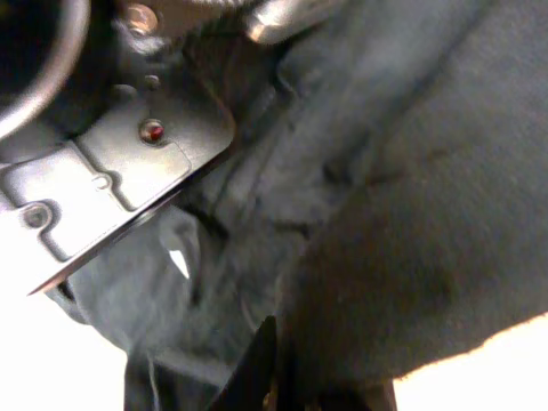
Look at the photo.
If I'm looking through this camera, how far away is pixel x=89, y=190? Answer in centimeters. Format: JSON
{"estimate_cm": 9.7}
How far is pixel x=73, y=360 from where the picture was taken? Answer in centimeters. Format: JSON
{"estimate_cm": 22.2}
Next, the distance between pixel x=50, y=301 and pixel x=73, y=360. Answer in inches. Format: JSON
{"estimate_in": 1.5}
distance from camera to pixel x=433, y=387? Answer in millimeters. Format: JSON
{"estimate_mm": 210}
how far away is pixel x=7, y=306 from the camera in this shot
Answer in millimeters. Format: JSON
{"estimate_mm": 221}
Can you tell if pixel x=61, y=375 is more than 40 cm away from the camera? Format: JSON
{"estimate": false}
